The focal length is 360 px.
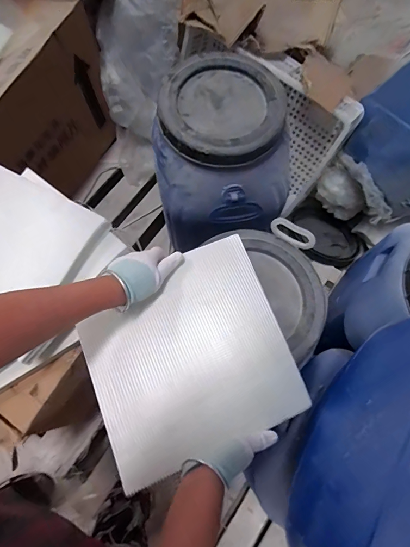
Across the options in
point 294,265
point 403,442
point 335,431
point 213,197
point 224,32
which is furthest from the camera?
point 224,32

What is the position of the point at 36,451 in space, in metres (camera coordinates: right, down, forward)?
(-0.471, 0.496, 1.011)

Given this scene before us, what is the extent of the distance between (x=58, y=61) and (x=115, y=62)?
0.556ft

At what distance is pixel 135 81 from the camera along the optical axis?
3.558 feet

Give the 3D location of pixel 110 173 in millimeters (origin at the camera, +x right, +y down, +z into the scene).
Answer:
(-337, -356, 1284)

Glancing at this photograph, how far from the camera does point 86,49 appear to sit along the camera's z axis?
1.01 m

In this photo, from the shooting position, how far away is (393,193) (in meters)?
1.07

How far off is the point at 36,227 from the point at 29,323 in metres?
0.46

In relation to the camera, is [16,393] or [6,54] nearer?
[16,393]

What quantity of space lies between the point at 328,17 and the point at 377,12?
2.189ft

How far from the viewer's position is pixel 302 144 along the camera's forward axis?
3.848 feet

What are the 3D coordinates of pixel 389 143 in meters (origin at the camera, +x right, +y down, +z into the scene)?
(0.515, -0.362, 1.008)

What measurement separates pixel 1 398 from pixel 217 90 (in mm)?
794

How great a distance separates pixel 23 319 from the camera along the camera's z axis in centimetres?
37.8

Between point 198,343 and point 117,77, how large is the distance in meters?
0.90

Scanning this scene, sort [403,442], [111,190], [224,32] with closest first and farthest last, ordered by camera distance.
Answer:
[403,442] → [224,32] → [111,190]

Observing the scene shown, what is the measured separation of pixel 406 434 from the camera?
300 mm

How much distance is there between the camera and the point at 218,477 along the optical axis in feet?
1.46

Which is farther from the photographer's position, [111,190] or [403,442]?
[111,190]

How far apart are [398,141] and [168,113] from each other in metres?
0.66

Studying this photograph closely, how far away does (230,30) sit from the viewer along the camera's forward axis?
969 mm

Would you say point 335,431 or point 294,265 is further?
point 294,265

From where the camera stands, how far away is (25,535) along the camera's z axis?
0.50m
